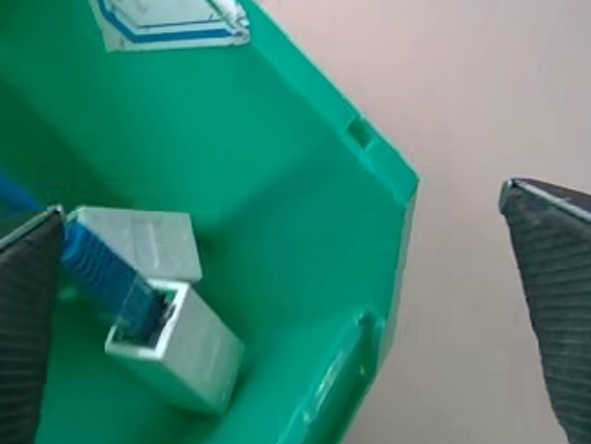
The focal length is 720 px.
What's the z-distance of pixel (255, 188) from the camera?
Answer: roughly 19.1 centimetres
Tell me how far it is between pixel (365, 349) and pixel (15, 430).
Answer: roughly 12.4 centimetres
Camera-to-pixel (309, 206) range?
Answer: roughly 18.6 centimetres
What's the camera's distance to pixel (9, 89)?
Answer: roughly 20.7 centimetres
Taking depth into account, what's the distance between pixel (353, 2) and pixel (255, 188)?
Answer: roughly 17.3 centimetres
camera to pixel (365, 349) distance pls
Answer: roughly 19.1 centimetres
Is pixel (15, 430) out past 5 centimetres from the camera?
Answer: yes
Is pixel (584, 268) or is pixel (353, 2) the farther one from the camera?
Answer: pixel (353, 2)
